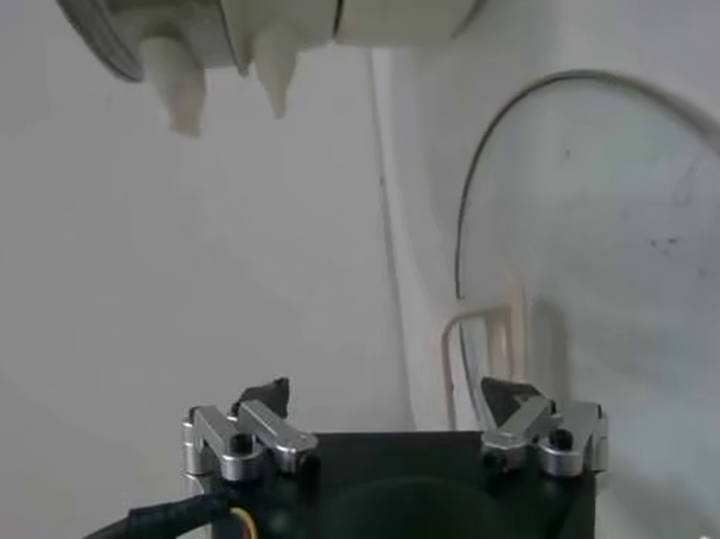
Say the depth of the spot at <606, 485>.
Around 0.229 m
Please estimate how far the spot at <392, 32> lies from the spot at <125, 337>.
Around 0.504 m
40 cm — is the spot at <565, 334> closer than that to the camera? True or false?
True
